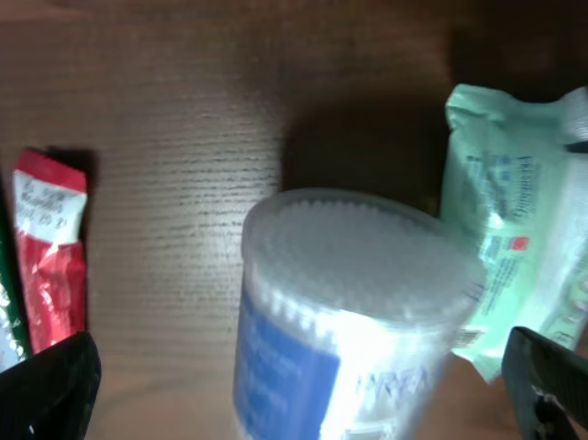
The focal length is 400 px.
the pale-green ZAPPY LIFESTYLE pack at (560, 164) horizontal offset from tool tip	3 in right
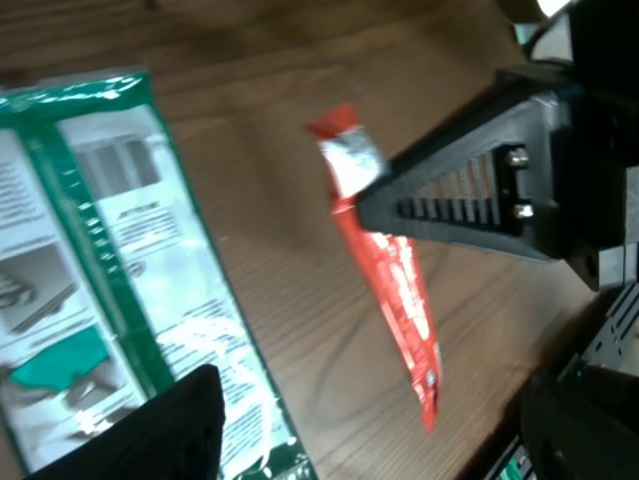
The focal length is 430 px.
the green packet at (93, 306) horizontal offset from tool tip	6 in left
